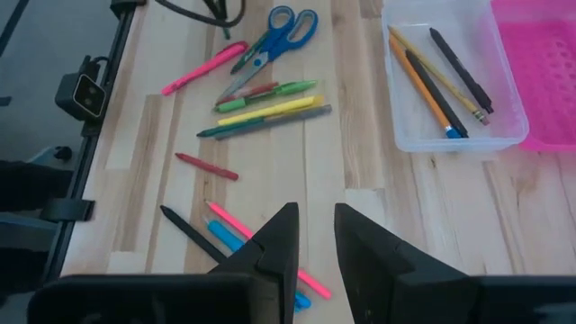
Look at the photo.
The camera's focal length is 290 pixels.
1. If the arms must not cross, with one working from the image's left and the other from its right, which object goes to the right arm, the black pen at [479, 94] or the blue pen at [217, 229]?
The black pen.
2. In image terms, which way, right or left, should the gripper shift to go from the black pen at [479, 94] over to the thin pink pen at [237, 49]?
Left.
